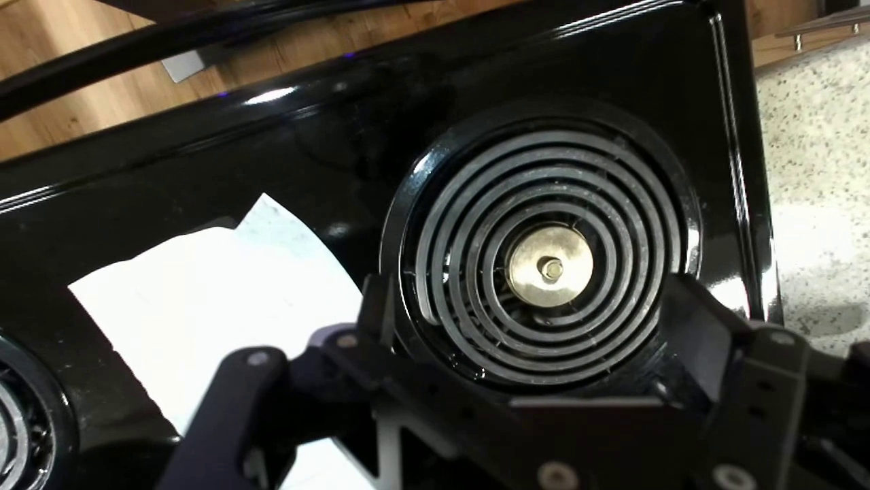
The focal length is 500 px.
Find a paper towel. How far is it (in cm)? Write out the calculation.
Pixel: (223, 300)
Endpoints: (124, 360), (315, 234)
Size in pixels = sqrt((315 - 124)^2 + (360 - 234)^2) = 229 px
Actual size: about 16.1 cm
Depth = focal length * actual size / size in pixels = 500 * 16.1 / 229 = 35.2 cm
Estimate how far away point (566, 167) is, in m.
0.33
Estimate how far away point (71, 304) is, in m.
0.34
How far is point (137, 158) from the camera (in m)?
0.32
